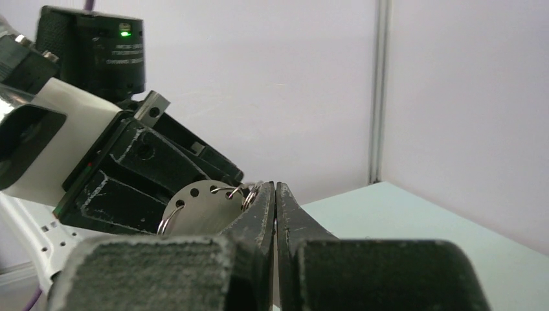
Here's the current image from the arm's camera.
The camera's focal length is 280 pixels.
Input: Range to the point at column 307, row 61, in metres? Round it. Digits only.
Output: 0.75
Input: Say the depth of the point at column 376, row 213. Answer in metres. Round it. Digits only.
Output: 0.72
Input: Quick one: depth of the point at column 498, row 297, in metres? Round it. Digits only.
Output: 0.46
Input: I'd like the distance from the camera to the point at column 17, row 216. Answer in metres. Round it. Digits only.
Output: 0.35
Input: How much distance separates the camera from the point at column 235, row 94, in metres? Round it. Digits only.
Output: 0.70
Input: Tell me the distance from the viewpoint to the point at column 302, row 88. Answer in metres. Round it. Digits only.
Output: 0.77
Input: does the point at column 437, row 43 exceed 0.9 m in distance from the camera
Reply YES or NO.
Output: NO
